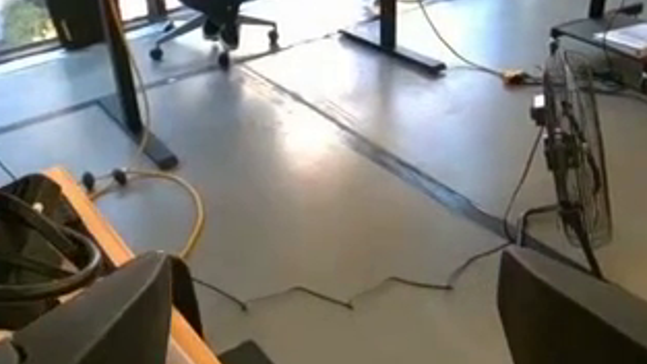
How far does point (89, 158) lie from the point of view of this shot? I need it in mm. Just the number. 2667
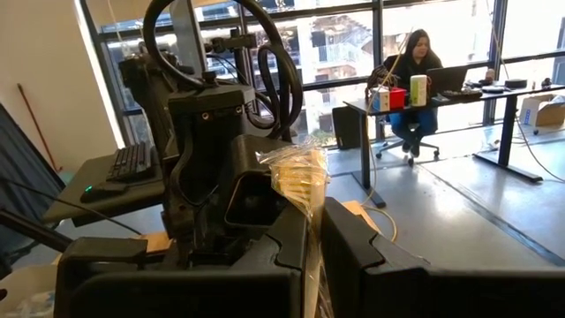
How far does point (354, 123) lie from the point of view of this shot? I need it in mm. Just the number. 3442
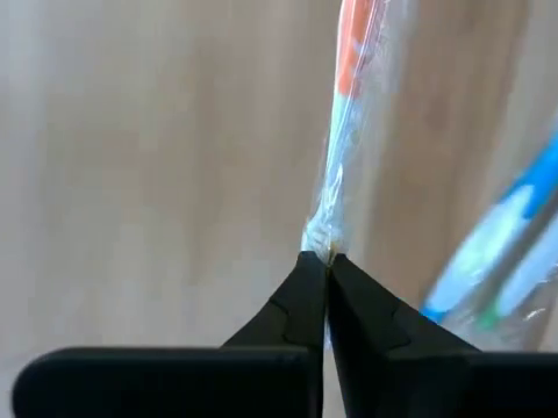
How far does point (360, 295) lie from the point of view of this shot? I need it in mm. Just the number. 77
